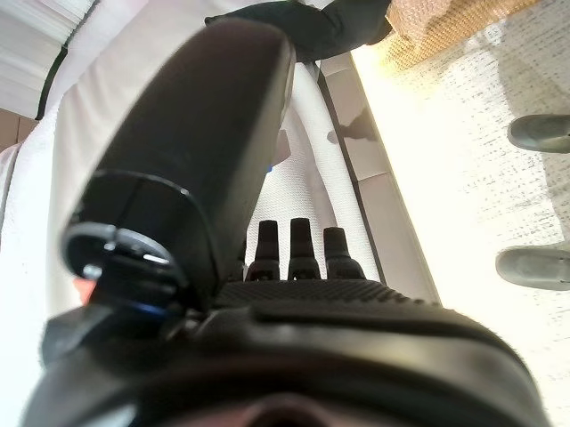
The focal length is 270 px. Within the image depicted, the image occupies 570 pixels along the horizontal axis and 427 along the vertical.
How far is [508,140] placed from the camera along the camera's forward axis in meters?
0.565

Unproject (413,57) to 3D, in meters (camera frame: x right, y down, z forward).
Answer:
(0.361, -0.363, 0.650)

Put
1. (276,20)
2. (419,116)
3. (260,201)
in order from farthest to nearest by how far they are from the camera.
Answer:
(419,116) > (276,20) > (260,201)

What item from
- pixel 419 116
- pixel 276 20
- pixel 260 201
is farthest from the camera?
pixel 419 116

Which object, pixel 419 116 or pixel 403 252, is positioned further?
pixel 419 116

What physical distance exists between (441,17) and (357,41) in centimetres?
16.9

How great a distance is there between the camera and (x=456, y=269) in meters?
0.576

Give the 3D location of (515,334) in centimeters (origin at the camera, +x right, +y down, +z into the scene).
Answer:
(48.3, 24.0, 51.0)

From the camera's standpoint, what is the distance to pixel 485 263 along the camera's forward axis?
552 millimetres

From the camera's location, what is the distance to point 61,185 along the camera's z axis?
0.548 m

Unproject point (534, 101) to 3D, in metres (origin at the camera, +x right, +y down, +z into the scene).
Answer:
(0.564, -0.222, 0.553)

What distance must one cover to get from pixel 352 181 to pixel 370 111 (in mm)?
150

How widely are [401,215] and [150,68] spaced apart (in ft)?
1.626

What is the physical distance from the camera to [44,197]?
0.590 meters

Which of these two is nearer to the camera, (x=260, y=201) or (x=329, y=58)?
(x=260, y=201)

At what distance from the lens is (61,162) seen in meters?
0.576

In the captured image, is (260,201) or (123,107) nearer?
(260,201)

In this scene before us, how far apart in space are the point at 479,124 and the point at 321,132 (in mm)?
419

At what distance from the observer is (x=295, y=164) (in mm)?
379

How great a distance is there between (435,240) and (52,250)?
2.561 ft

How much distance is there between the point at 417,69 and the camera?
68.4cm

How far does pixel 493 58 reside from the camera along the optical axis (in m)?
0.604

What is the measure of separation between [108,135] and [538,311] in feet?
2.835
